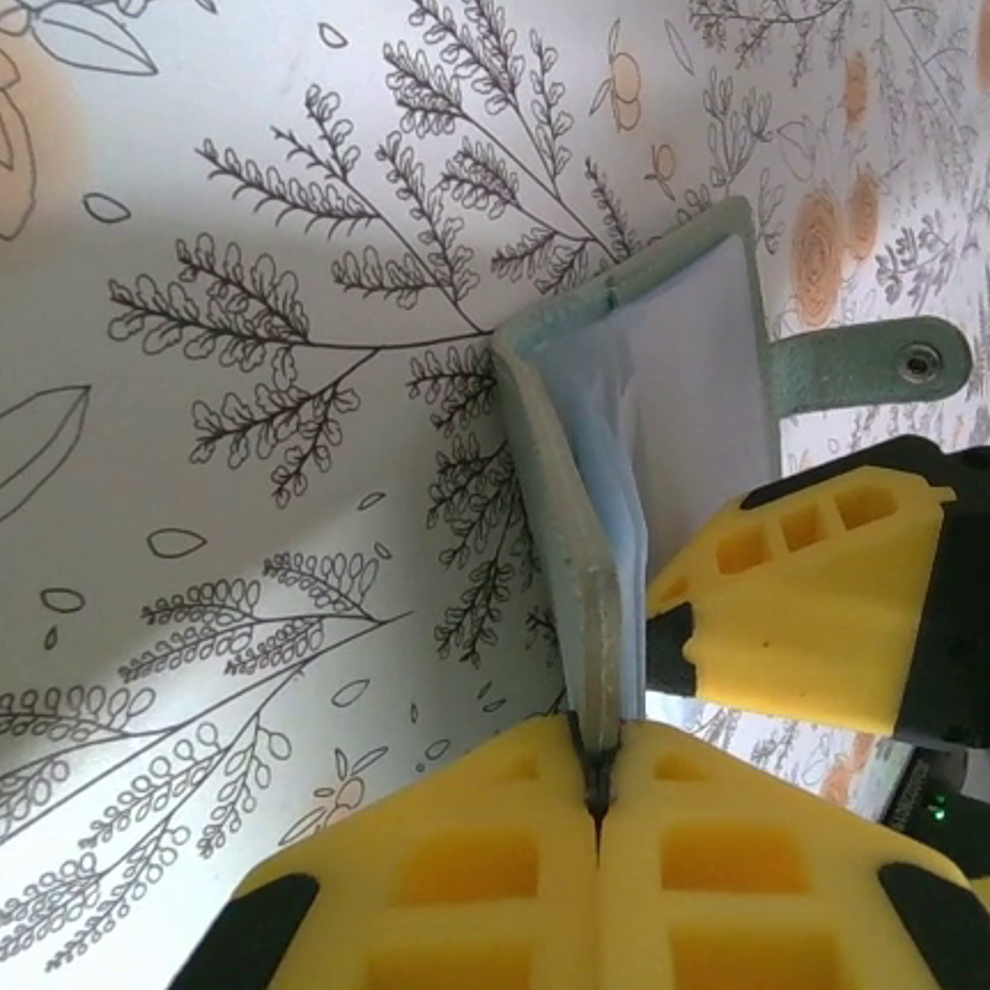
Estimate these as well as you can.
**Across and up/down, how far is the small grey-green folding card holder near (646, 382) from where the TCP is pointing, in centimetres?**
right by 1.1 cm; up by 0.5 cm

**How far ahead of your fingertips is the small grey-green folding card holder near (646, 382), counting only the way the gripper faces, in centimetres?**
9.4 cm

